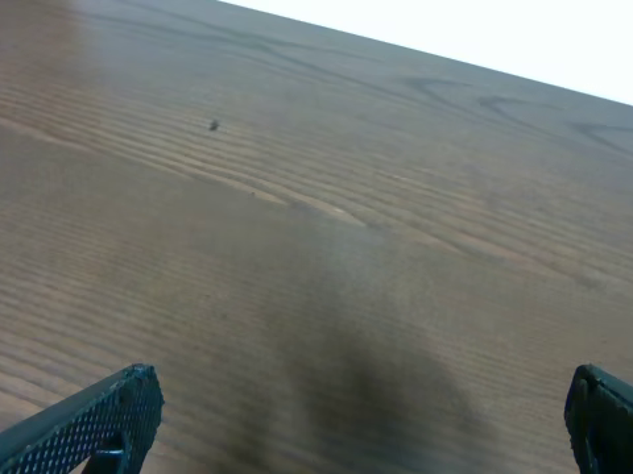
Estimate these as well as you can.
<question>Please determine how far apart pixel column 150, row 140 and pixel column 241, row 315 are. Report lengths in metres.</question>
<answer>0.188</answer>
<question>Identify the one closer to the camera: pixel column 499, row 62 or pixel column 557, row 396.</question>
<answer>pixel column 557, row 396</answer>
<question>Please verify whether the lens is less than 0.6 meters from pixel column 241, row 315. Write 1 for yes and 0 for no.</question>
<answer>1</answer>
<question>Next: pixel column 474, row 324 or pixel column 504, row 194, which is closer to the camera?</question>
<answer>pixel column 474, row 324</answer>
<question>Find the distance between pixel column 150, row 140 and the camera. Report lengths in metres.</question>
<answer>0.363</answer>
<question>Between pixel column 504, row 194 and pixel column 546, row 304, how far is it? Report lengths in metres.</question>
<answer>0.116</answer>
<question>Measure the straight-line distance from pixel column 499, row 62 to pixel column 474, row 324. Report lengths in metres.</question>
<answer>0.410</answer>
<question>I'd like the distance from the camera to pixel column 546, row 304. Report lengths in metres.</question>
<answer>0.280</answer>
